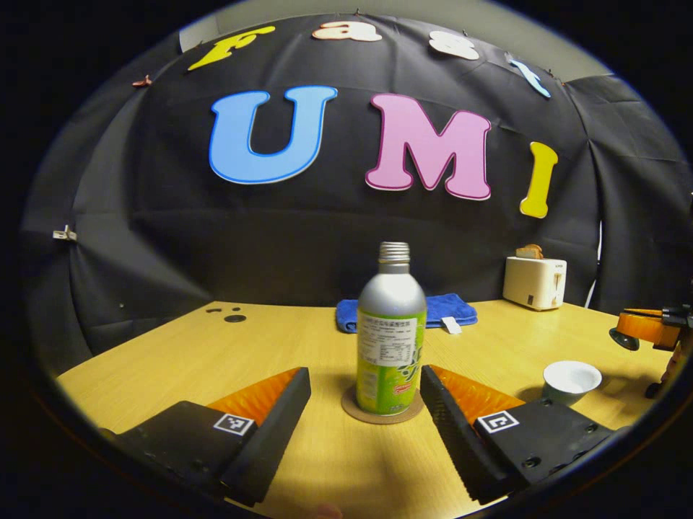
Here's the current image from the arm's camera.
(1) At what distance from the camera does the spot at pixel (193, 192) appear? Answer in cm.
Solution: I'd estimate 46.2 centimetres.
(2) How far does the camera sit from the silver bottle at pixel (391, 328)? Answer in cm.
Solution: It's about 17.7 centimetres away.
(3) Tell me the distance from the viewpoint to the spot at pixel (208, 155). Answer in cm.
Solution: It's roughly 44.4 centimetres from the lens.
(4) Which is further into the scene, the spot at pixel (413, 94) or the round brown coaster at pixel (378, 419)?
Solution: The spot at pixel (413, 94) sits farther back.
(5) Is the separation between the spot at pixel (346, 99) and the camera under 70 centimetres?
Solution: Yes
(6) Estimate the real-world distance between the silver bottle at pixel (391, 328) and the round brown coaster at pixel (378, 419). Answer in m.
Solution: Roughly 0.130 metres in a straight line.
